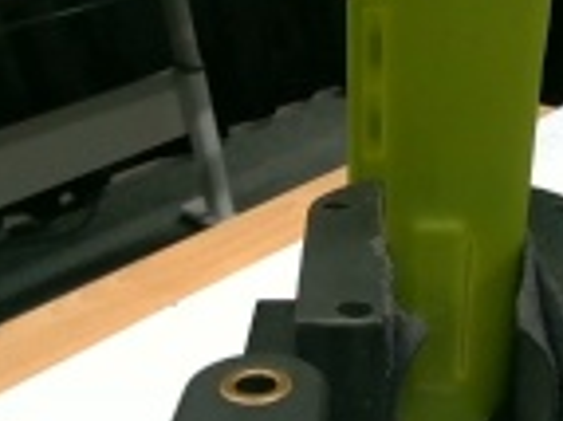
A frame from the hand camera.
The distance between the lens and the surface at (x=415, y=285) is 0.1 m.
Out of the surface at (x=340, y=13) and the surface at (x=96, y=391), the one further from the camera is the surface at (x=340, y=13).
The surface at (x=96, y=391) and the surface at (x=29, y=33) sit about 1.6 m from each other.
